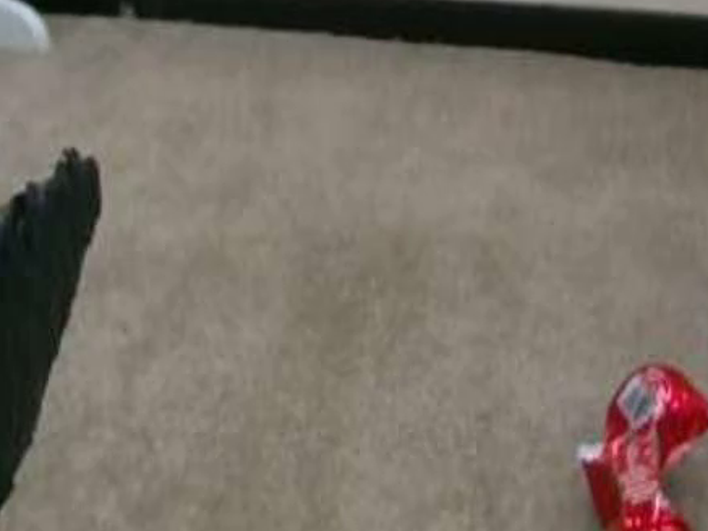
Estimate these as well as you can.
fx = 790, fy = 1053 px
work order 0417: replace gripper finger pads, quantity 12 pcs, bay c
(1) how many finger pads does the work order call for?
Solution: the work order calls for 12 pcs.
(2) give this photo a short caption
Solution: crumpled red item on a plain surface
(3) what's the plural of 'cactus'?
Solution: cacti or cactuses
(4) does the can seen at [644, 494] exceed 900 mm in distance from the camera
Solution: no
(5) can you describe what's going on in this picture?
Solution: a plain, beige-grey, carpet-like surface fills most of the view, with a crumpled shiny red item at the lower right. a dark, rough-edged shape pokes in from the left, probably part of the gripper. there's a black strip along the top and a bit of something white in the top left corner.
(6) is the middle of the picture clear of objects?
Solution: yes, there's nothing lying in the middle.
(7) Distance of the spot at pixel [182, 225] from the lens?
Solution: approx. 754 mm
